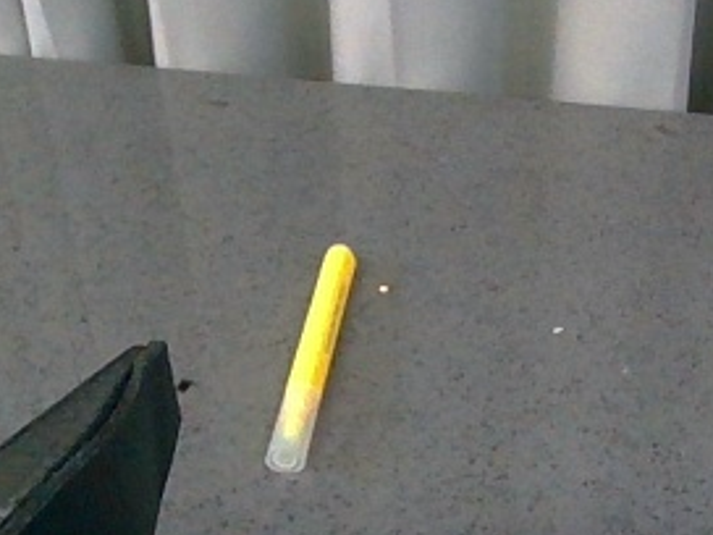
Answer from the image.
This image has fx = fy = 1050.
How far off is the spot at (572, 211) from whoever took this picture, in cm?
roughly 56.2 centimetres
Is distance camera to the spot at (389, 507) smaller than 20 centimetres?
no
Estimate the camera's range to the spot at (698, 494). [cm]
roughly 40.2 centimetres
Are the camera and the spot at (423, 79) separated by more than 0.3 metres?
yes
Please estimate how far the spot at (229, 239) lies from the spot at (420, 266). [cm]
roughly 10.1 centimetres
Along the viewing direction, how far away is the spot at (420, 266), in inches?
roughly 20.8 inches
